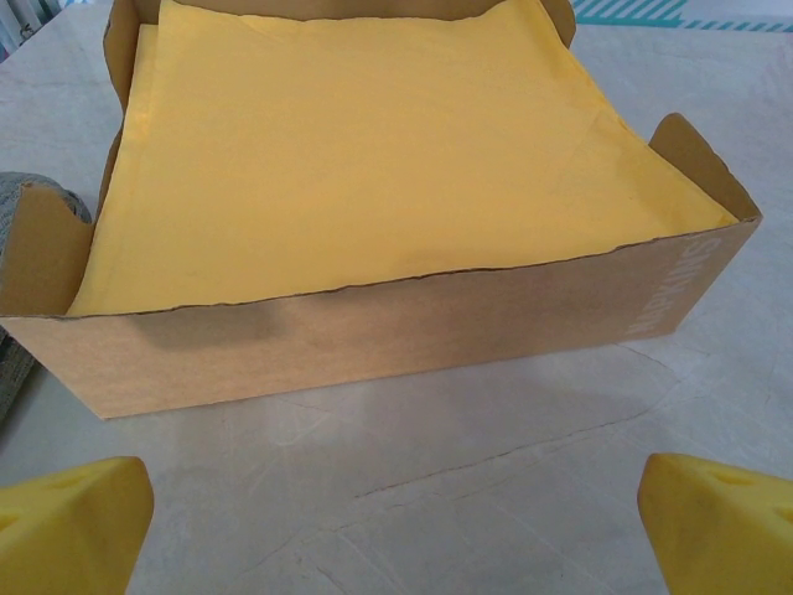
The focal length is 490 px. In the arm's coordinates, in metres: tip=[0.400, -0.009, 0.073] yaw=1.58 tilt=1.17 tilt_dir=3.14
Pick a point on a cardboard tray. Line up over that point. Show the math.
Cardboard tray: pixel (372, 340)
Spot straight below the gripper: (386, 555)
Gap right in the image ≈ -0.005 m
Gap up in the image ≈ 0.049 m
Image right, in the arm's axes = (cos(yaw), sin(yaw)) = (cos(1.58), sin(1.58)) = (-0.009, 1.000)
Image up, in the arm's axes = (-sin(yaw), cos(yaw)) = (-1.000, -0.009)
Move = gap right × image right + gap up × image up = -0.005 × (-0.009, 1.000) + 0.049 × (-1.000, -0.009) = (-0.049, -0.005) m
Target = tip + move = (0.400, -0.009) + (-0.049, -0.005) = (0.351, -0.014) m
Length of the move = √((-0.049)² + (-0.005)²) = 0.049 m
Lined up before the move (within 0.02 m)? 0.049 ≥ 0.02, so no
